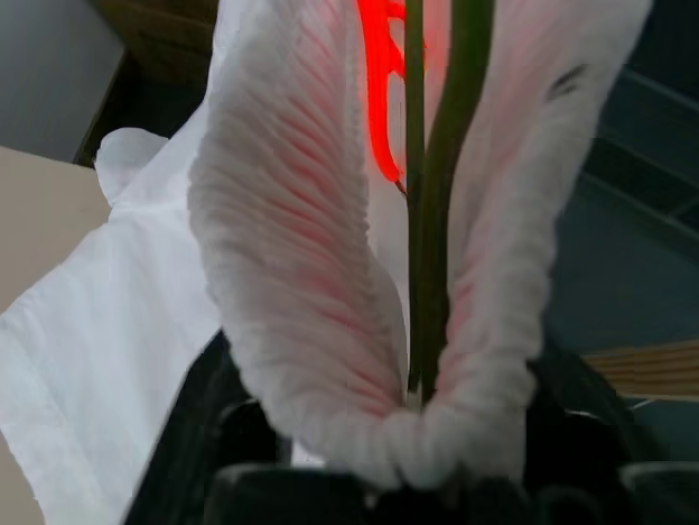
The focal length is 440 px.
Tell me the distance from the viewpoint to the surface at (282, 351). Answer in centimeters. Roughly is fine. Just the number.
7
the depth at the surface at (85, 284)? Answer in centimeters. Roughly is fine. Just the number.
26
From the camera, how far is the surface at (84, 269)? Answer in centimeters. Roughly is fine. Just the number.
26
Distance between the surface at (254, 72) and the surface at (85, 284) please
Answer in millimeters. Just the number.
230
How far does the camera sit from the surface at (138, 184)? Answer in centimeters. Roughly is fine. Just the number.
28
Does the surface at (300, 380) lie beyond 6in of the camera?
No
